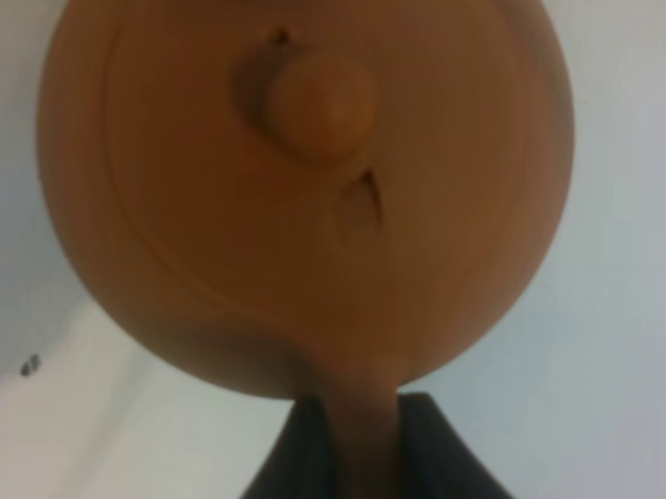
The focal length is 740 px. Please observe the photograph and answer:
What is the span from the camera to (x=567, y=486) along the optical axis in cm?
38.2

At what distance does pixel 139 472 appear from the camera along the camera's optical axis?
270 millimetres

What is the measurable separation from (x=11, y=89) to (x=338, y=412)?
10.2cm

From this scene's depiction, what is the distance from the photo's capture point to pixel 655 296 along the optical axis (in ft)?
1.18

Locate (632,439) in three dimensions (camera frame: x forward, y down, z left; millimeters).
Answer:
(380, 96, -152)

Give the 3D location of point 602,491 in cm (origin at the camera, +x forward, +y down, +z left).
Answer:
(38.5, 12.4, -13.8)

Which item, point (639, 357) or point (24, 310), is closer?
point (24, 310)

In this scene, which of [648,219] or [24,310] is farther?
[648,219]

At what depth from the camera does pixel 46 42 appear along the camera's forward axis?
0.517 ft

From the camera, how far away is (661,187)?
34.4cm

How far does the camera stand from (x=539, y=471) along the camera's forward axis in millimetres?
379

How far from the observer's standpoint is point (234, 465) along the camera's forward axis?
0.34 meters

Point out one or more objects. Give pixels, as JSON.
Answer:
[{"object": "brown teapot", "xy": [305, 177]}]

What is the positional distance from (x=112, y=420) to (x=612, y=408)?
25.1cm

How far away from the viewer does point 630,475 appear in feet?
1.26

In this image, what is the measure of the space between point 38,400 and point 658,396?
298 millimetres

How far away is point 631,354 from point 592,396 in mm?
28
